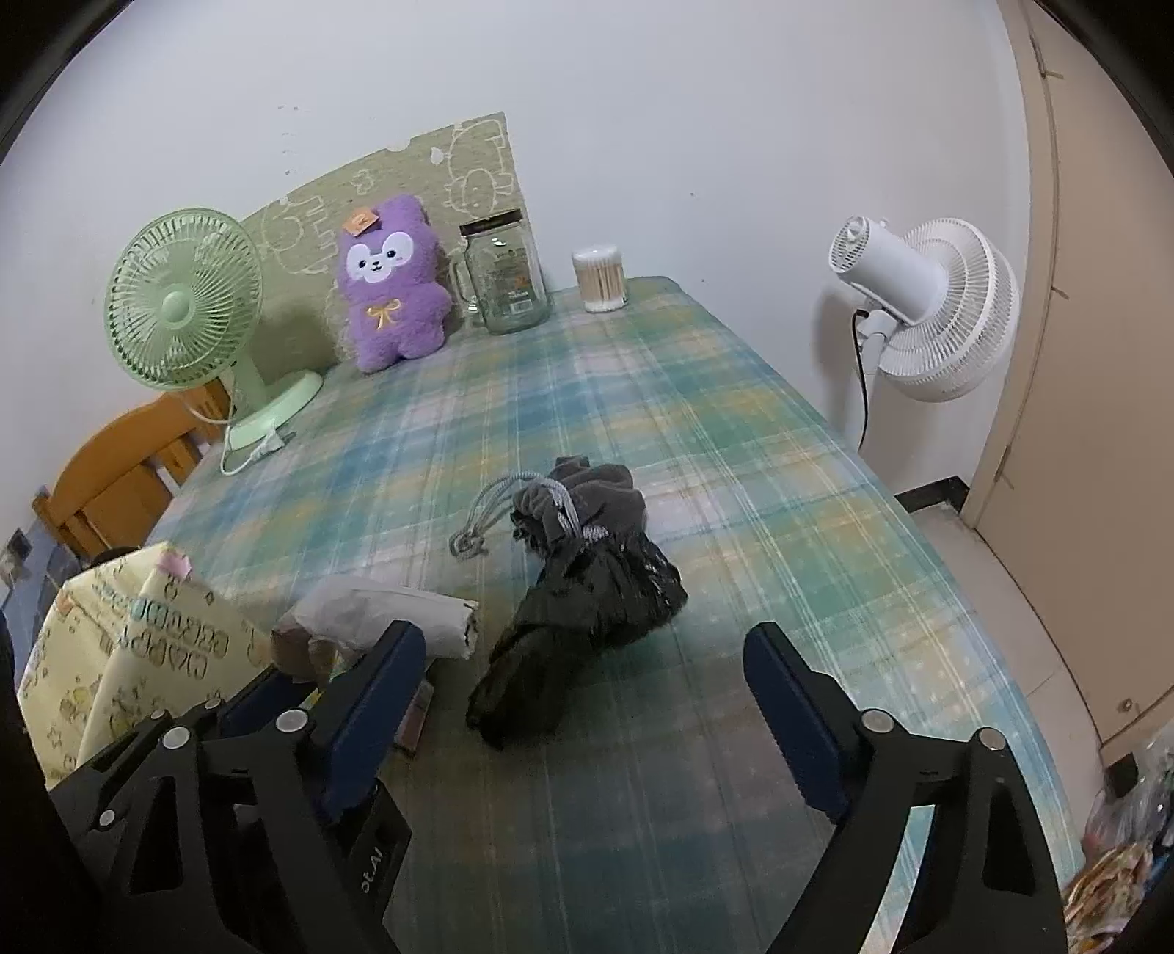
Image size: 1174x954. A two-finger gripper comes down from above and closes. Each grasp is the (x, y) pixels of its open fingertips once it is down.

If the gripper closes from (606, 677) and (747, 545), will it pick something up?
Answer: No

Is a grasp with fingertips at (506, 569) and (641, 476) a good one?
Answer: Yes

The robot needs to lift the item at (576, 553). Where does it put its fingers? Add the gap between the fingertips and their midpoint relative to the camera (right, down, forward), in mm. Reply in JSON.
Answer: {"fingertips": [[500, 625], [689, 636]], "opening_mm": 83, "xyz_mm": [3, 53, 184]}

